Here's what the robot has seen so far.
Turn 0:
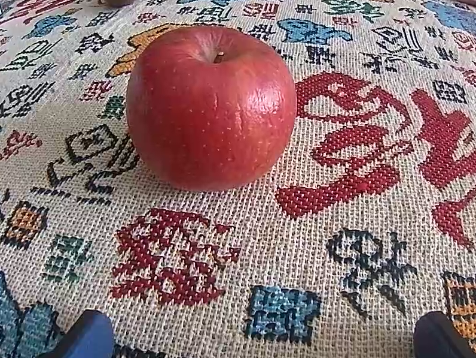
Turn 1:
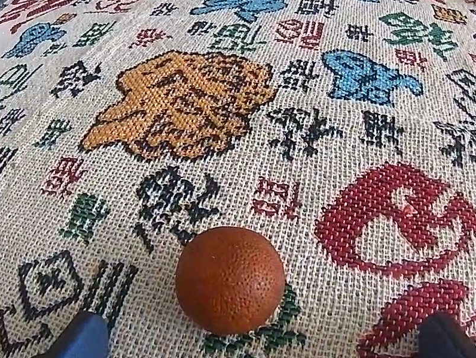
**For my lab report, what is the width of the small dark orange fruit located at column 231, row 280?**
A grasp on the small dark orange fruit located at column 231, row 280 requires a jaw opening of about 3.1 centimetres.

